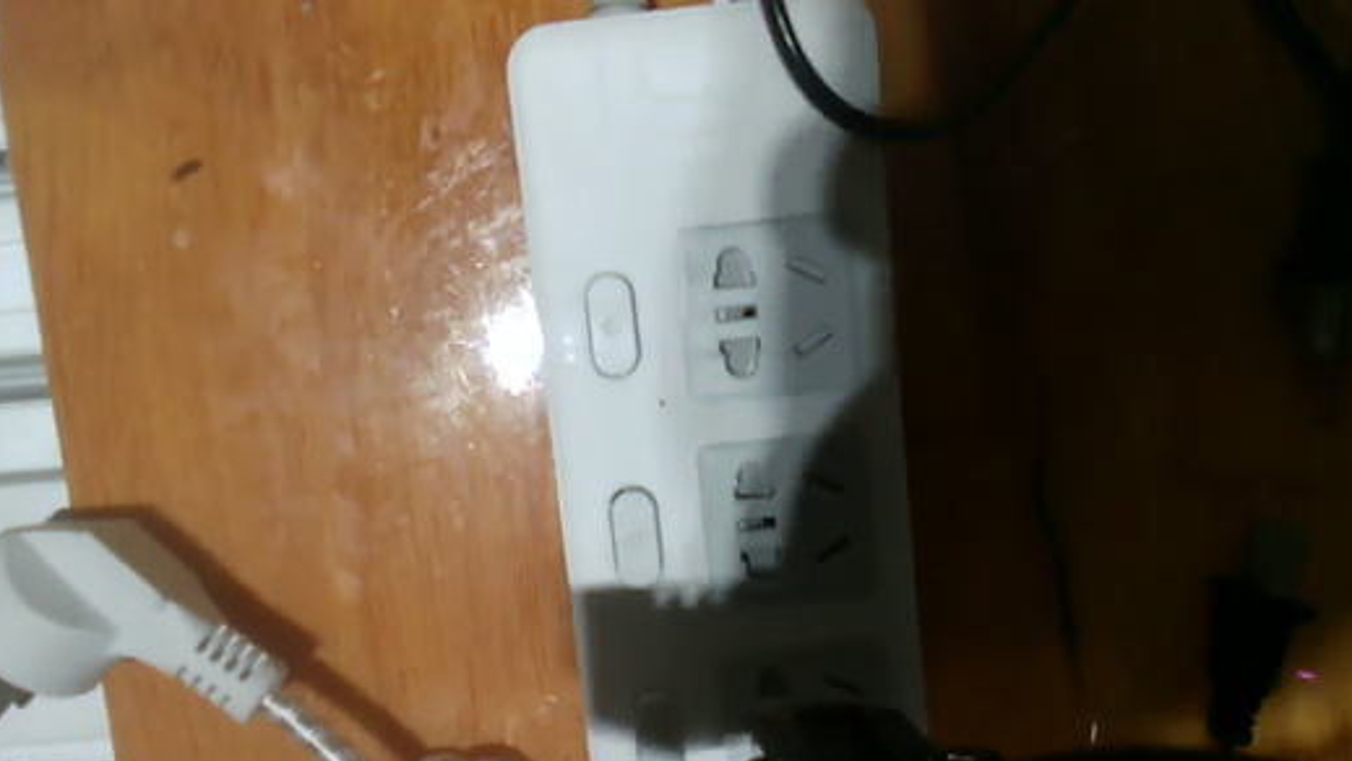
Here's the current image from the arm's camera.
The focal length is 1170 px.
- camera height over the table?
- 10.2 inches
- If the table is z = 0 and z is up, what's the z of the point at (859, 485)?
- 1.3 inches
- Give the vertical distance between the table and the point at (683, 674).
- 1.3 inches
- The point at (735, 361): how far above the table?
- 1.3 inches
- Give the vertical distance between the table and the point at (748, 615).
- 1.3 inches
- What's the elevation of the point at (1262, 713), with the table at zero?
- 0.0 inches
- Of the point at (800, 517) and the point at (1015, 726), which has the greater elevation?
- the point at (800, 517)
